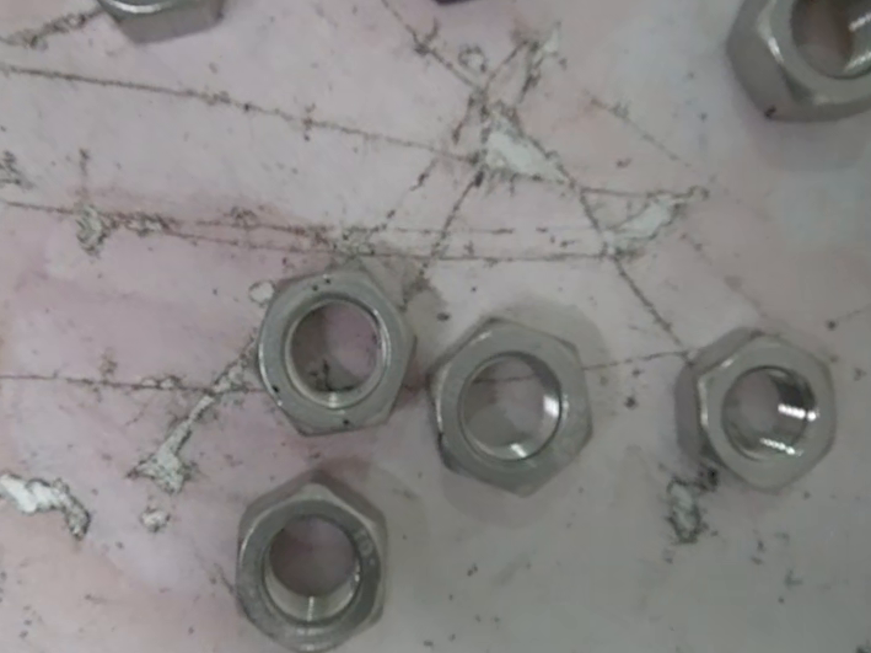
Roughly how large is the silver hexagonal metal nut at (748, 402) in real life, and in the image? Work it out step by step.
Real span ≈ 2.6 cm
Opposite edges: (683, 370), (830, 444)
Apparent span = sqrt((830 - 683)^2 + (444 - 370)^2) = 165 px
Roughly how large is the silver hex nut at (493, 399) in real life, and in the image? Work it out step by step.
Real span ≈ 2.8 cm
Opposite edges: (432, 376), (590, 436)
Apparent span = sqrt((590 - 432)^2 + (436 - 376)^2) = 169 px
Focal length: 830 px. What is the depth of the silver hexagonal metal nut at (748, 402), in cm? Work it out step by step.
Distance = focal length * real span / apparent span = 830 * 2.6 / 165 = 13.1 cm
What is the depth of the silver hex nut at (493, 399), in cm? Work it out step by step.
Distance = focal length * real span / apparent span = 830 * 2.8 / 169 = 13.8 cm
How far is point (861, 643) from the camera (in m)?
0.141
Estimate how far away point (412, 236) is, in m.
0.140
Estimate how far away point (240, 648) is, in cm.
14.2
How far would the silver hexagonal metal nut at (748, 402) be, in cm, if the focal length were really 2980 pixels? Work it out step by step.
Distance = focal length * real span / apparent span = 2980 * 2.6 / 165 = 47.0 cm
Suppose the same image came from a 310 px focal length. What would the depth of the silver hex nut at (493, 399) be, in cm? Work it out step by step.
Distance = focal length * real span / apparent span = 310 * 2.8 / 169 = 5.1 cm
